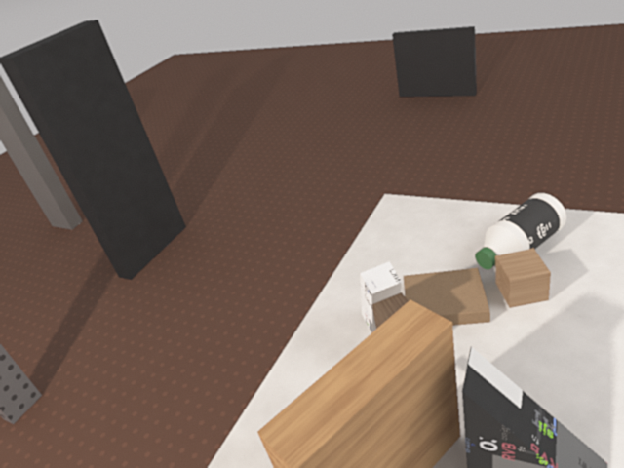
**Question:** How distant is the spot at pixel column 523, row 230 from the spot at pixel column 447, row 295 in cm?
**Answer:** 14.4 cm

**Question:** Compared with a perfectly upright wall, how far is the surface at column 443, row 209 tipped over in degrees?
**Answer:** 90°

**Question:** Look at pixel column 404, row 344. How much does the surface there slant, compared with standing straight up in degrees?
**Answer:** 90°

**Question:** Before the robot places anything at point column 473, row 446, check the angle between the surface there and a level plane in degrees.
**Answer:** 90°

